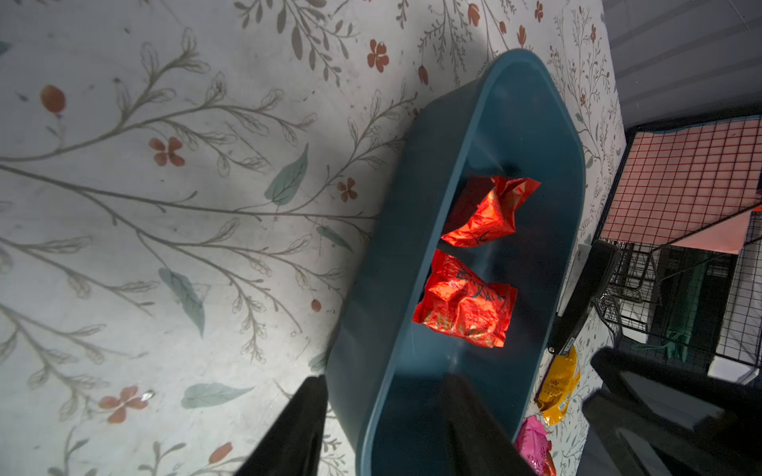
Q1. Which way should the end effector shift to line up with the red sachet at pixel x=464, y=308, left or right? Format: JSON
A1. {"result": "right"}

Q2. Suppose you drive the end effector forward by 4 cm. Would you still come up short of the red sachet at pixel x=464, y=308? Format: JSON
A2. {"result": true}

